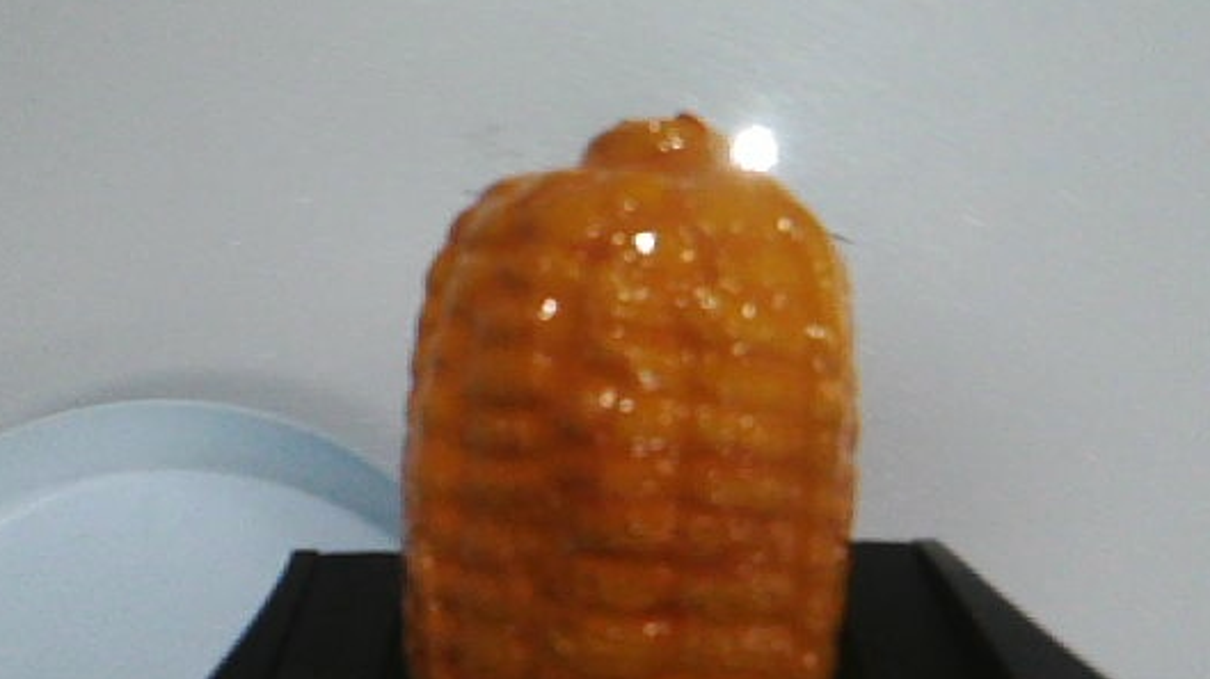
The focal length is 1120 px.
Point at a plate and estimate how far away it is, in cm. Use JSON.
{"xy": [69, 570], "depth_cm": 26.0}
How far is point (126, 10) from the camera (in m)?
0.313
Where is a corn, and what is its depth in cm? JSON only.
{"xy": [630, 458], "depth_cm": 8.7}
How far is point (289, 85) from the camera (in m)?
0.303
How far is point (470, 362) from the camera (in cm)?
9.3
